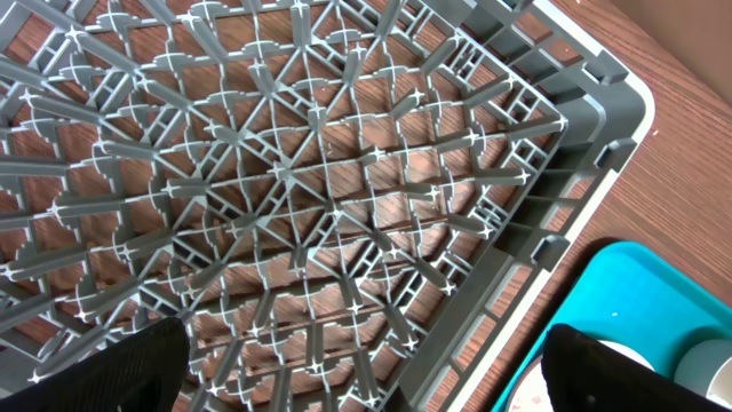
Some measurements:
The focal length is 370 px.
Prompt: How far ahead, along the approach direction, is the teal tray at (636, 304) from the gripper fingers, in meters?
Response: ~0.255 m

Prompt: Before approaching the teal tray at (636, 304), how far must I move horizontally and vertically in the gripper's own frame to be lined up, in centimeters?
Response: right by 30.5 cm and down by 21.0 cm

